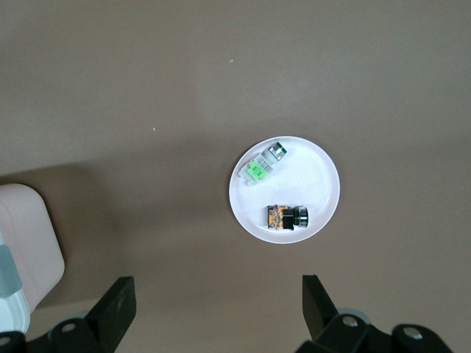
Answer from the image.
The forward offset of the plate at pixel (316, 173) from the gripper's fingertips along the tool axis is 12.7 in.
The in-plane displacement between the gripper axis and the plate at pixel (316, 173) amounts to 5.8 in right and 1.1 in up.
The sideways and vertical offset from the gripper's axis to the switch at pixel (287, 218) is 3.8 in right and 1.7 in down.
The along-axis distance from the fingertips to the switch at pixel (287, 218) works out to 12.0 in.
